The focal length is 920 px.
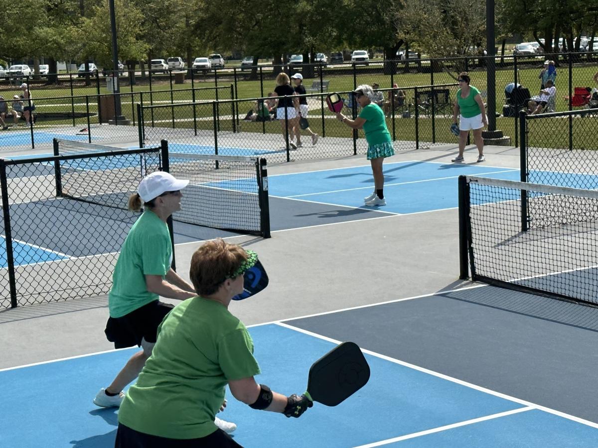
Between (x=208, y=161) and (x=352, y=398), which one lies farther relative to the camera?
(x=208, y=161)

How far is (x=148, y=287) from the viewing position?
19.0 feet

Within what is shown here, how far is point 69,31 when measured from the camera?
75.1m

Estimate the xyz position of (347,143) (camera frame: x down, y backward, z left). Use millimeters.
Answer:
(-2129, -24469, -1285)

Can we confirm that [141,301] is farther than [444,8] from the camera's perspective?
No

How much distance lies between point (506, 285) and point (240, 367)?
20.6 ft

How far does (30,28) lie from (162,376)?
73292 mm

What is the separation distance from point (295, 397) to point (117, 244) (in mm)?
8939

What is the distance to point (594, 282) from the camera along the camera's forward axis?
977 centimetres

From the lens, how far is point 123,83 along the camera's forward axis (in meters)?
68.1

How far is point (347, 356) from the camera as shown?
4.04 metres

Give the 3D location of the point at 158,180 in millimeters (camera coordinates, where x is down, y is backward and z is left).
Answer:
(-270, -5730, 869)

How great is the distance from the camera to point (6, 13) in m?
69.5

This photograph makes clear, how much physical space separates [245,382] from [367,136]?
1103cm

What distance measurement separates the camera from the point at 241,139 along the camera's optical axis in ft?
88.6

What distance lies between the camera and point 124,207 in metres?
15.6

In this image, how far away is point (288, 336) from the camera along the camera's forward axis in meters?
8.26

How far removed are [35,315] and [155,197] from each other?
414 cm

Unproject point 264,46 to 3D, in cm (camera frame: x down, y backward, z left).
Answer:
(-1501, -7794, 292)

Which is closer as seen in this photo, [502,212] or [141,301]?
[141,301]

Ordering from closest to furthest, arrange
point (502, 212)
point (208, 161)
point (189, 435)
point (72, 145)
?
point (189, 435) < point (502, 212) < point (72, 145) < point (208, 161)

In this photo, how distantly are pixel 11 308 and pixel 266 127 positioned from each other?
22657 millimetres

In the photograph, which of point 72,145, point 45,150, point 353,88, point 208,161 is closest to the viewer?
point 72,145
